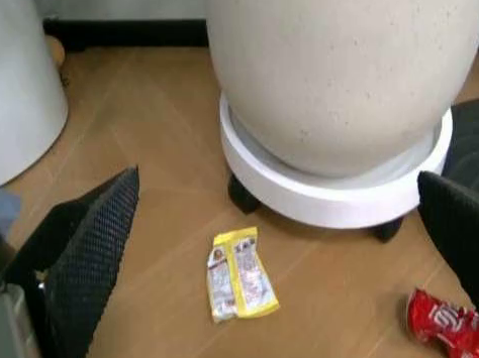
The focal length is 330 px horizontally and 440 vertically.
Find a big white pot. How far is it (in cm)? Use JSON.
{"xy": [348, 49], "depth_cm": 37.6}
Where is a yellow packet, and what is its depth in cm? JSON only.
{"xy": [241, 274], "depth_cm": 54.9}
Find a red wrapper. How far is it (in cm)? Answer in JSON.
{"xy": [452, 329], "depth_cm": 45.0}
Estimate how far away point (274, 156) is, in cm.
57.2
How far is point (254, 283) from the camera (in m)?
0.541
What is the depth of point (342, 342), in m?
0.499
